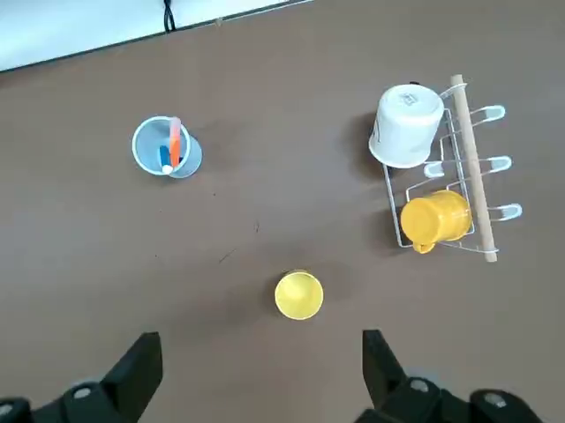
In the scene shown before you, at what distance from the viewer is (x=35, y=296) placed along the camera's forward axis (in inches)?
24.68

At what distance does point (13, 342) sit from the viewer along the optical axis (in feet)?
2.066

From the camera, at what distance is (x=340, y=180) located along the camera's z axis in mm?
614

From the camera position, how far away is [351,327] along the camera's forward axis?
2.039ft

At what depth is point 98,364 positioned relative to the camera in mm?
629

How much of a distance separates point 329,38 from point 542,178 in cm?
45.7

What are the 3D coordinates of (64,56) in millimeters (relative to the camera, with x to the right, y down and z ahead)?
(-396, -284, 614)

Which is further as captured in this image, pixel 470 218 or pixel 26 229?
pixel 26 229

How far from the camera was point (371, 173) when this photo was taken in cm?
61.3

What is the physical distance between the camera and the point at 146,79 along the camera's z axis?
614mm

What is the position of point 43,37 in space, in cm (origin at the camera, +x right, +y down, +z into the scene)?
(-43.0, -31.5, 60.8)

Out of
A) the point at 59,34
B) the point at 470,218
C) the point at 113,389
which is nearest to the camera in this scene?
the point at 113,389

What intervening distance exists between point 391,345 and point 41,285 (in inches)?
25.69

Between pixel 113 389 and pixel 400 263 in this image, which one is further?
pixel 400 263

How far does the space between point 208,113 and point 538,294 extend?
67.9 centimetres

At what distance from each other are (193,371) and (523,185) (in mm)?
688

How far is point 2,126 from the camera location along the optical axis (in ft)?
2.030

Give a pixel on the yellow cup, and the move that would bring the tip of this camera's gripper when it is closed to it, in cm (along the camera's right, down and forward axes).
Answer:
[298, 294], offset (3.4, 8.4, 42.4)
